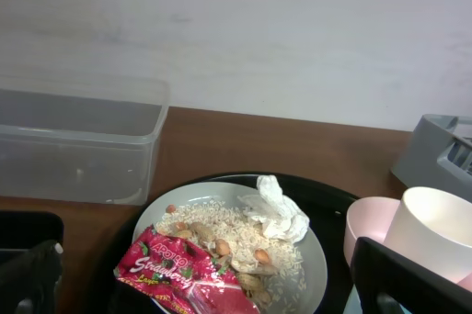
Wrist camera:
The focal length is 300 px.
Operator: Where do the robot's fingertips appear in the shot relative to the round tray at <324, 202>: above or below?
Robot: below
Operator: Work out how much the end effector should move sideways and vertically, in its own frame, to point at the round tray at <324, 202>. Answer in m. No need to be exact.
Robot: right 0.15 m; down 0.16 m
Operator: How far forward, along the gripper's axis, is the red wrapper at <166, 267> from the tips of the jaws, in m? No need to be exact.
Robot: 0.10 m
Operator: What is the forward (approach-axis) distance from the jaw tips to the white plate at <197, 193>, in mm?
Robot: 228 mm
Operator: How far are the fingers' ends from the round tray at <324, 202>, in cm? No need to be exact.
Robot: 33 cm
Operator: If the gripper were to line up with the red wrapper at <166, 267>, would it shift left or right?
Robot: left
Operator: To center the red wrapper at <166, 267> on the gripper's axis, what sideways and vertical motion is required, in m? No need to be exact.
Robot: left 0.03 m; down 0.12 m
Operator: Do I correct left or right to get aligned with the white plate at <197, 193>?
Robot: left
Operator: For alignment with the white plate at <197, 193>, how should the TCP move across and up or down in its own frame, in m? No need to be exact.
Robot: left 0.01 m; down 0.13 m
